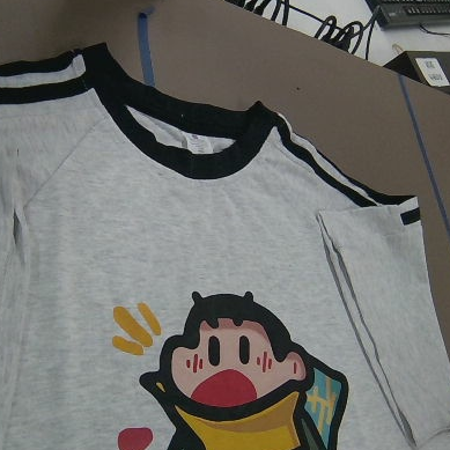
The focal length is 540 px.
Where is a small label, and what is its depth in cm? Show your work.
Pixel: (432, 68)
Edge pixels: (425, 58), (440, 86)
Apparent span = sqrt((440 - 425)**2 + (86 - 58)**2) = 32 px
True span ~ 5.1 cm
Depth = focal length * true span / apparent span = 540 * 5.1 / 32 = 86.1 cm
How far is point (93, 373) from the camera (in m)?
0.31
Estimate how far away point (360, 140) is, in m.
0.57
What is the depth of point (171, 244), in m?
0.37
